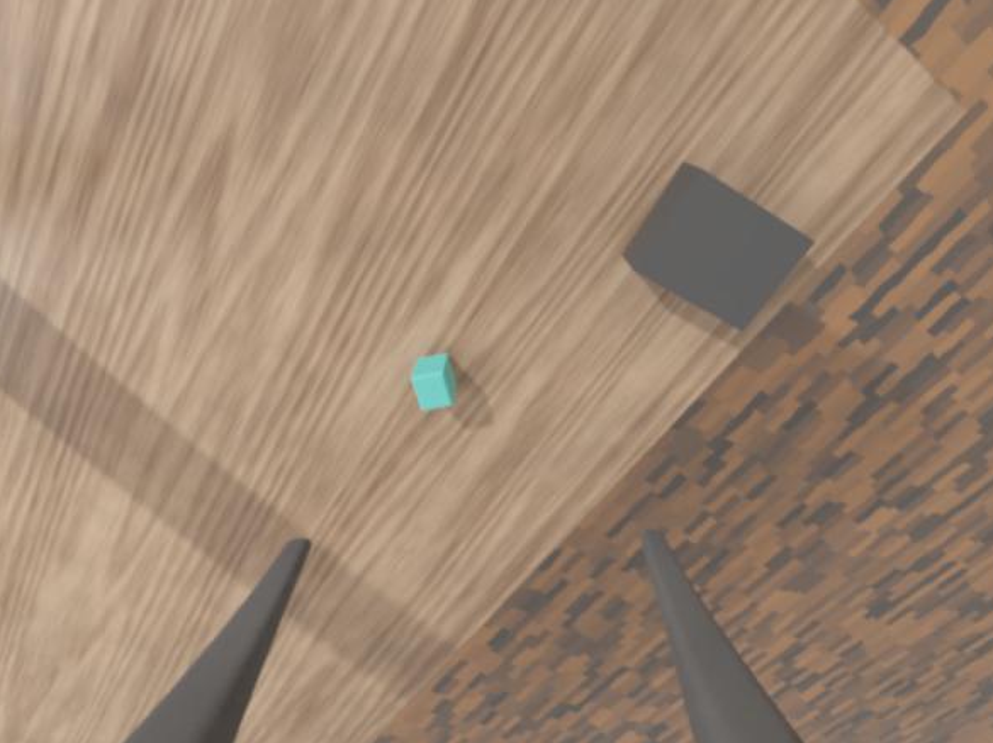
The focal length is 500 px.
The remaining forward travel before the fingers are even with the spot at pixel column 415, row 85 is 21.6 centimeters.
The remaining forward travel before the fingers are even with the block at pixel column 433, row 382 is 18.3 centimeters.
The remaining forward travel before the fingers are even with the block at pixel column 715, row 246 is 18.2 centimeters.
